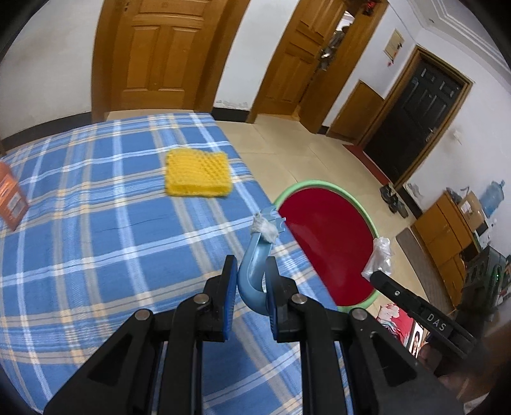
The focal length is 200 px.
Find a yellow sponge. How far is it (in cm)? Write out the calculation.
Pixel: (198, 174)
Endpoints: (164, 171), (231, 174)
Apparent span = sqrt((231 - 164)^2 + (174 - 171)^2) = 67 px
True span: about 8.2 cm
Distance = focal length * true span / apparent span = 200 * 8.2 / 67 = 24.5 cm
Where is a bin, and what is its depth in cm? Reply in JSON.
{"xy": [329, 242], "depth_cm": 44.9}
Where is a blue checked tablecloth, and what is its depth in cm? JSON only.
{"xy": [95, 223], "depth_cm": 15.7}
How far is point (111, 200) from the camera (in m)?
0.181
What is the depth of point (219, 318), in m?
0.067
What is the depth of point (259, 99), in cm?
151.2
